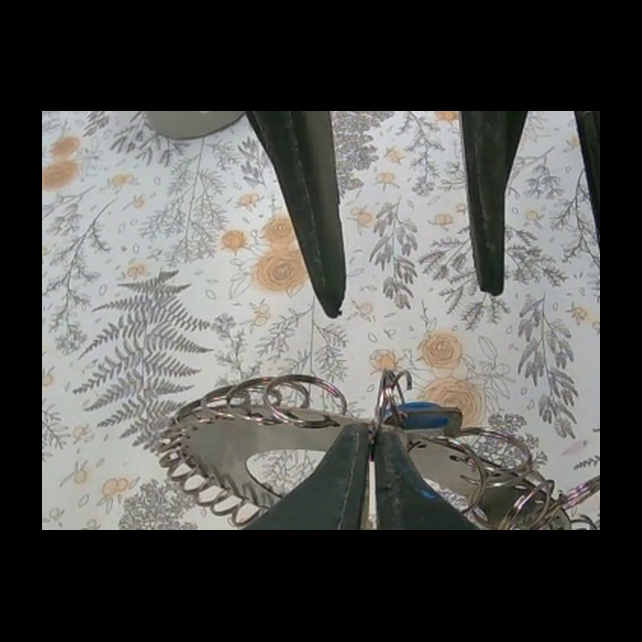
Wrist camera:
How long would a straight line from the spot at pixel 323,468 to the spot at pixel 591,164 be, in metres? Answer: About 0.446 metres.
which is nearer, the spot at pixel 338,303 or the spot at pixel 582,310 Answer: The spot at pixel 338,303.
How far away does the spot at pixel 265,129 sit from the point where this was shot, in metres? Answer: About 0.124 metres.
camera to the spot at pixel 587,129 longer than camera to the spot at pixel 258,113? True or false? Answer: True.
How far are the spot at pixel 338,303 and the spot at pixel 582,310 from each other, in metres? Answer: About 0.310 metres.
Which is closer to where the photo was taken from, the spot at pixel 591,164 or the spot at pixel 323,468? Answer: The spot at pixel 323,468.
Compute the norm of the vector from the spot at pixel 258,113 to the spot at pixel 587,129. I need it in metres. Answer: About 0.454 metres.
